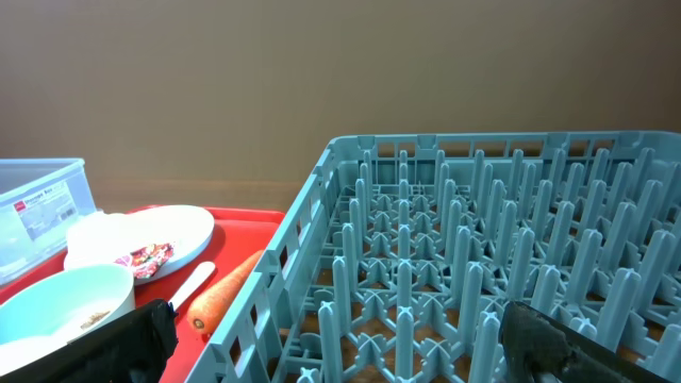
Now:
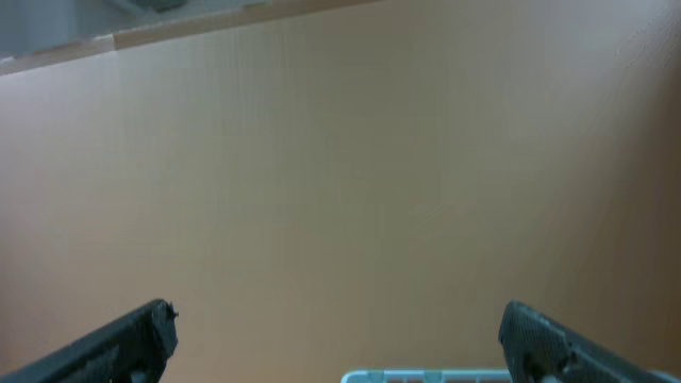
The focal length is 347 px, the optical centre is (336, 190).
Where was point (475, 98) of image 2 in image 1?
out of view
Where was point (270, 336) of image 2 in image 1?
[256, 104]
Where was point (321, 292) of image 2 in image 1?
[311, 49]
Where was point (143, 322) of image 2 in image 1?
on the gripper
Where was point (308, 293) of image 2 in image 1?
[295, 51]
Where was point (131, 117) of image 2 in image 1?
out of view
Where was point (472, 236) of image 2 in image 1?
out of view
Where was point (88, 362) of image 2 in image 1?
on the gripper
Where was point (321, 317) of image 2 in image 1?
[311, 80]
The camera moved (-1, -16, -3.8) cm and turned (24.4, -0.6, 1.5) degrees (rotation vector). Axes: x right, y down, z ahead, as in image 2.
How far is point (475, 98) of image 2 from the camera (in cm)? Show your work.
In image 1: out of view, so can't triangulate
Depth: about 55.2 cm
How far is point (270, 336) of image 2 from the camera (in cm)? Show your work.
In image 1: (256, 104)
Lens distortion: small
Corrected for the turn = (256, 104) rotated by (-24.4, 0.6, -1.5) degrees = (261, 256)
Shift in y = 256 - 336 = -80 px
Pixels from centre = 256 - 190 = 66 px
Depth = (focal length * move down - pixels from centre * move ahead) / shift = (347 * (-16) - 66 * (-3.8)) / (-80) = (-5552 - (-250.8)) / (-80) = -5301.2 / (-80) = 66.3 cm
